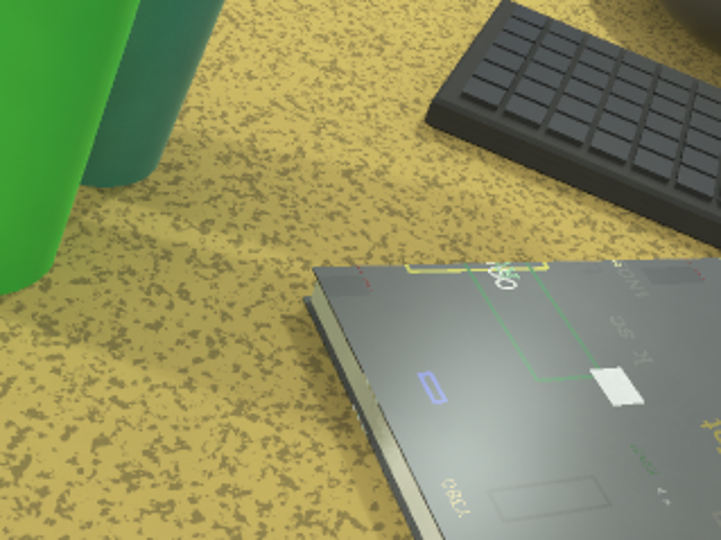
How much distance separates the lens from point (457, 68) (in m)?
0.524

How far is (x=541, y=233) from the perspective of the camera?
466 mm

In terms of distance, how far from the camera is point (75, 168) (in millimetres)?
348

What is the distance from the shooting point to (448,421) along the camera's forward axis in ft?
1.152

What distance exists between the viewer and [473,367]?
1.222ft

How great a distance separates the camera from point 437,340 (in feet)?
1.240

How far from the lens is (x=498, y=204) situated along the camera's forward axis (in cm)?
47.4

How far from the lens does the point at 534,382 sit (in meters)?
0.374

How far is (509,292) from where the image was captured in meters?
0.407
